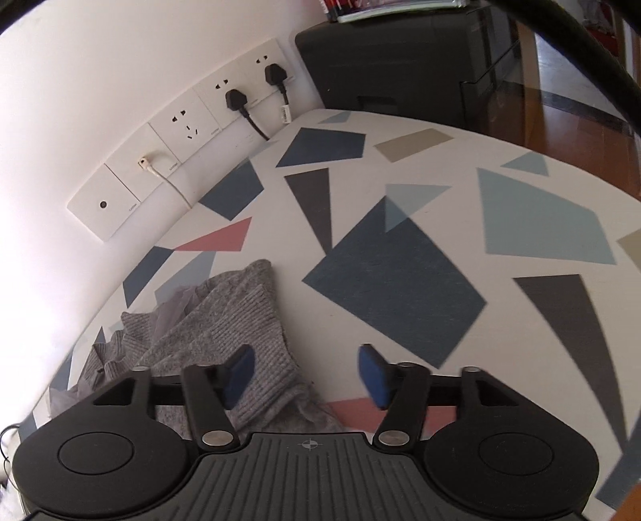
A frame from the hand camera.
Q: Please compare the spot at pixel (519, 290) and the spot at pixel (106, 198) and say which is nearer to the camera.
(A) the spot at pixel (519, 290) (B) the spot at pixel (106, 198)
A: A
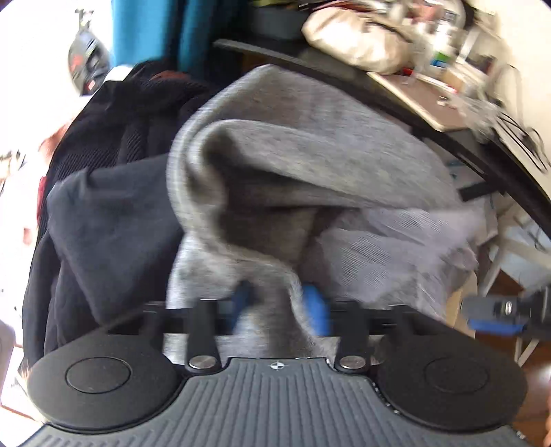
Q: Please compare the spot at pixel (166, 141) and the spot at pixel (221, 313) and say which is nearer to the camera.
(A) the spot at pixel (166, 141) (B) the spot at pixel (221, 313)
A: B
